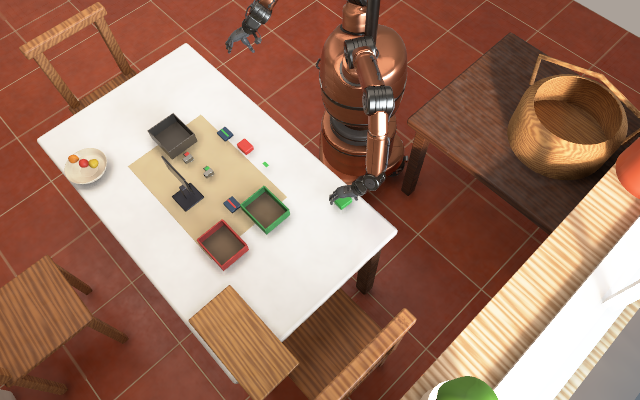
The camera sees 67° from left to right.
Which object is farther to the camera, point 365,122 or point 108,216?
point 365,122

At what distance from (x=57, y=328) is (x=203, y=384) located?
73.9 cm

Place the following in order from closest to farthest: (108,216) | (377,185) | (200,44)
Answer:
(377,185) → (108,216) → (200,44)

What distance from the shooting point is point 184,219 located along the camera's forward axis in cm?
199.3

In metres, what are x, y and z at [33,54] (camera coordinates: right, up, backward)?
(-1.354, 0.687, -2.295)

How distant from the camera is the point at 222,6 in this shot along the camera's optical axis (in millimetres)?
3669

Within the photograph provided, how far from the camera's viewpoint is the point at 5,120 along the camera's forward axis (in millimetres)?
3224

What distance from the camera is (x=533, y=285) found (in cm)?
168.4

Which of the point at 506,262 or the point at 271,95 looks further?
the point at 271,95

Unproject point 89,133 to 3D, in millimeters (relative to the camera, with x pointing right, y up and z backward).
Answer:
(-1047, 302, -2206)

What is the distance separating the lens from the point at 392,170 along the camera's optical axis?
2.73 metres

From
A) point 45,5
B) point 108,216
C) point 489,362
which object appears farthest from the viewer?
point 45,5

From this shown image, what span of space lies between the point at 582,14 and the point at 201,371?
3.52 meters

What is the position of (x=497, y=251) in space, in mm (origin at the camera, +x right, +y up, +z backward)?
(993, -288, -2717)

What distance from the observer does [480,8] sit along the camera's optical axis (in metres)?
3.59

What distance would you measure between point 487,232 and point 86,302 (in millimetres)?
2259

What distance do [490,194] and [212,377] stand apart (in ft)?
6.10

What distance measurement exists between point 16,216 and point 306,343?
6.573ft

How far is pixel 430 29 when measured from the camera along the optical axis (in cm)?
350.7

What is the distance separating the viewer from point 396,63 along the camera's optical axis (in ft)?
6.66

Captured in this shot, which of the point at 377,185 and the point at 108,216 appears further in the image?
the point at 108,216

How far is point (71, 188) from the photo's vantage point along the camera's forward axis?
297.2 cm

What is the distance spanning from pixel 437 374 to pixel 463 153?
102.7 centimetres
